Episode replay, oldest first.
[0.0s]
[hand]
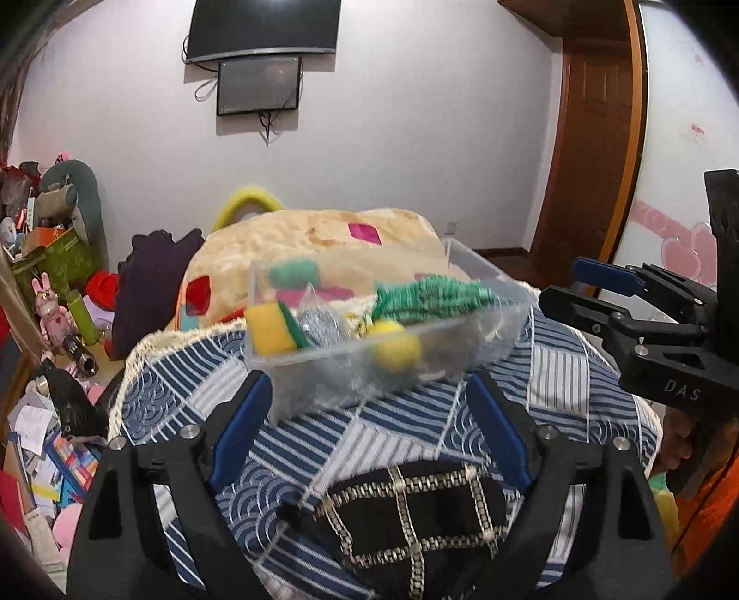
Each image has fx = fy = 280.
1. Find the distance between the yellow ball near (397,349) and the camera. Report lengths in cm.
21
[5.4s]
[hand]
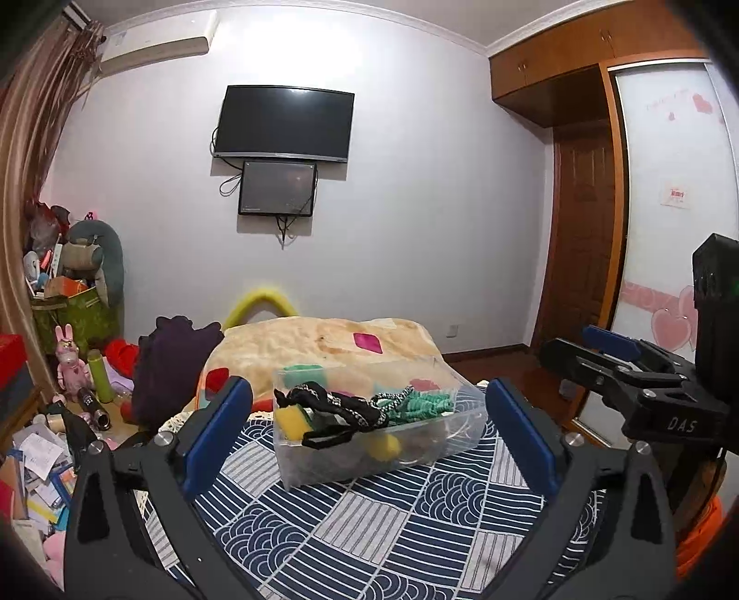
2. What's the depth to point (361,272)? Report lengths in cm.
167
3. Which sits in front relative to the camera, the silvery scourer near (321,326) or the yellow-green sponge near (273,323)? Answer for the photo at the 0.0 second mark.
yellow-green sponge
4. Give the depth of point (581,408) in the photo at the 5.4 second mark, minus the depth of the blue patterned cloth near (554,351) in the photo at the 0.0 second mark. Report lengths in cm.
86
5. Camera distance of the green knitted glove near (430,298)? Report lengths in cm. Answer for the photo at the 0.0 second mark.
23
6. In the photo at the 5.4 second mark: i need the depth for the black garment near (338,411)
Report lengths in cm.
24
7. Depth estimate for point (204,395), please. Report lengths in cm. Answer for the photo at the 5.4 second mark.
57
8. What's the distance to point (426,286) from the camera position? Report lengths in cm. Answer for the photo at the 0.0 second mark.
24
